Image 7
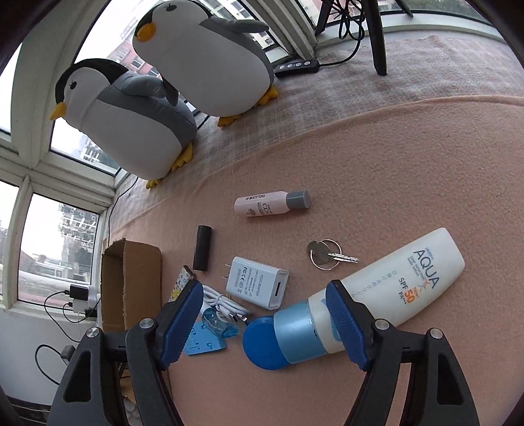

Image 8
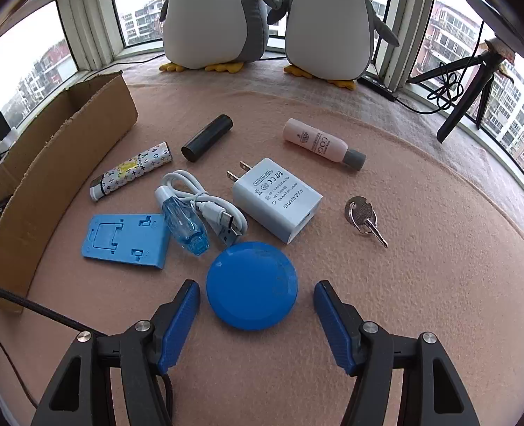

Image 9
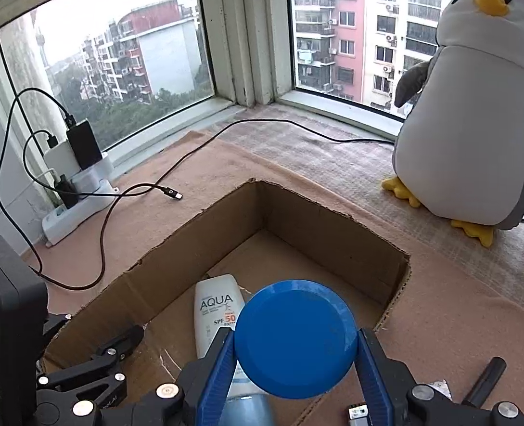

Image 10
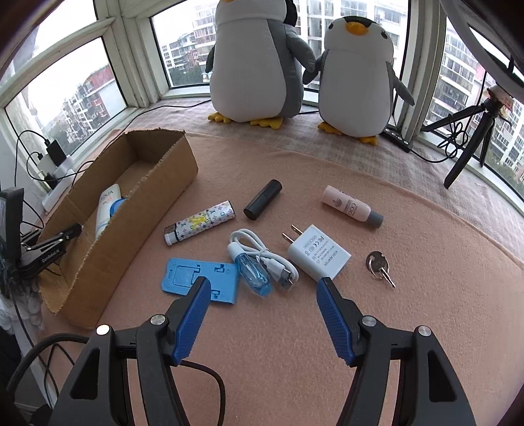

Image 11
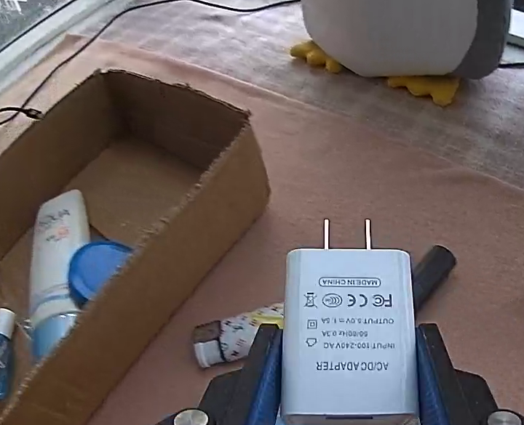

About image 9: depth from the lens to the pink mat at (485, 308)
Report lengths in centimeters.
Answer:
20.9
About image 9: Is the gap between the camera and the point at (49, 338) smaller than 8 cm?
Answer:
no
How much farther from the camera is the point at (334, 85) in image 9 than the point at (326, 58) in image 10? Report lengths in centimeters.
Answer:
29.5
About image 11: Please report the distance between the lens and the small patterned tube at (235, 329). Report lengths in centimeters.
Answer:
22.4
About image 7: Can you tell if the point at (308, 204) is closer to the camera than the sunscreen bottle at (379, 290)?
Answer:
no
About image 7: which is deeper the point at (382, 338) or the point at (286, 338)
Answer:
point at (286, 338)
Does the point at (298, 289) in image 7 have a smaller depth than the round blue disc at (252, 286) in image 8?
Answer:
no
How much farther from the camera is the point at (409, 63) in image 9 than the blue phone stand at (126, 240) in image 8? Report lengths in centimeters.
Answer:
24.6
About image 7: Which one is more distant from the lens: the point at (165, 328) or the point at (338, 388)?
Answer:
point at (338, 388)
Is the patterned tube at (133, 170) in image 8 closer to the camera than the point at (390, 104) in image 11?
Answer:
yes
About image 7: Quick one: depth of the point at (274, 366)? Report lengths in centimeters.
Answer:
13.4
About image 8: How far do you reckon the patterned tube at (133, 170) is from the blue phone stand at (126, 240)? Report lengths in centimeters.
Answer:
6.2
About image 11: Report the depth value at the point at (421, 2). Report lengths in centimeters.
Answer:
27.5
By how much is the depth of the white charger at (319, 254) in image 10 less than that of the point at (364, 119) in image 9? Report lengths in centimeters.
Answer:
30.0
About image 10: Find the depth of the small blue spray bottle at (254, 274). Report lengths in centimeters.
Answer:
15.7
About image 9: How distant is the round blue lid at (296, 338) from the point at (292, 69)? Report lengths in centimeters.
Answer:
56.2
